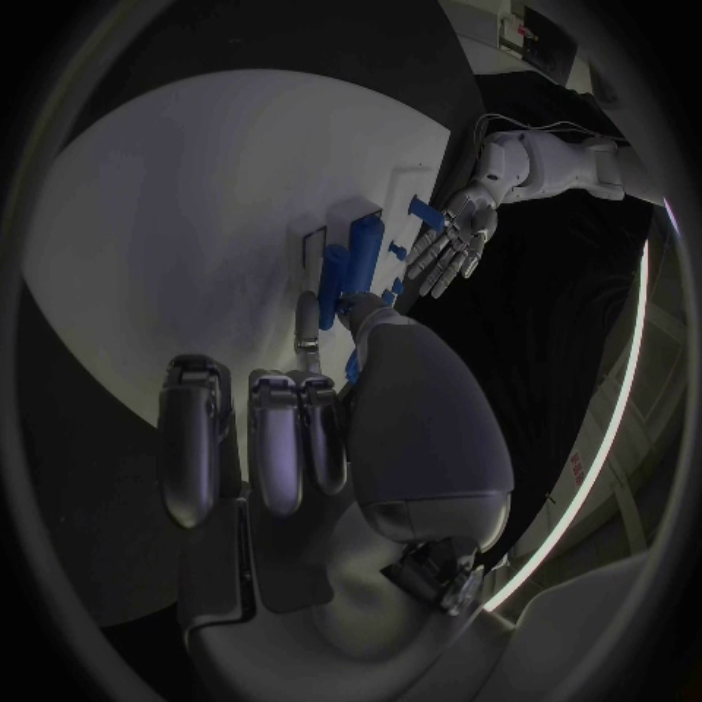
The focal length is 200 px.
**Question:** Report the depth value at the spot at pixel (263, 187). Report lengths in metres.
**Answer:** Its depth is about 0.084 metres.

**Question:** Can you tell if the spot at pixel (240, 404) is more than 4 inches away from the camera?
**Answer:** yes

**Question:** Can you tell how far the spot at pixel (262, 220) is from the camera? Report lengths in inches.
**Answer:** Roughly 3.7 inches from the viewpoint.

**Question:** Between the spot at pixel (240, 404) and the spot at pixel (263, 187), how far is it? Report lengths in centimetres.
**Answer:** About 13.9 centimetres apart.

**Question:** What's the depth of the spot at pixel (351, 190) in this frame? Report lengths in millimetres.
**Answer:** About 131 millimetres from the camera.

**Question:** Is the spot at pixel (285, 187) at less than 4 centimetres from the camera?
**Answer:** no

